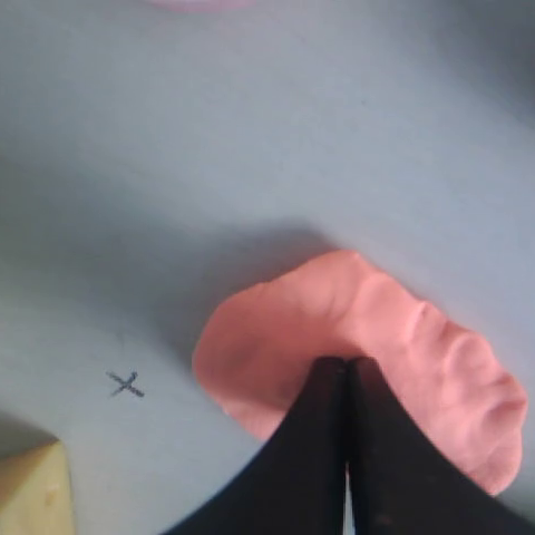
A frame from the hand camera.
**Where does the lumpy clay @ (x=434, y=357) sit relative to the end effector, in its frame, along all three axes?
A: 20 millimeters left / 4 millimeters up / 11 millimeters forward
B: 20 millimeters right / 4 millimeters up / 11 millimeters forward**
B

